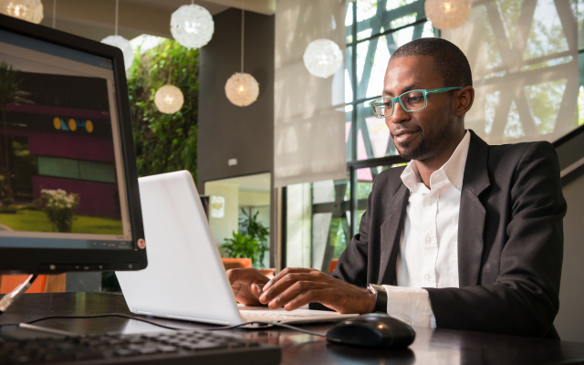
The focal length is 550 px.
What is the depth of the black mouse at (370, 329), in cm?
81.6
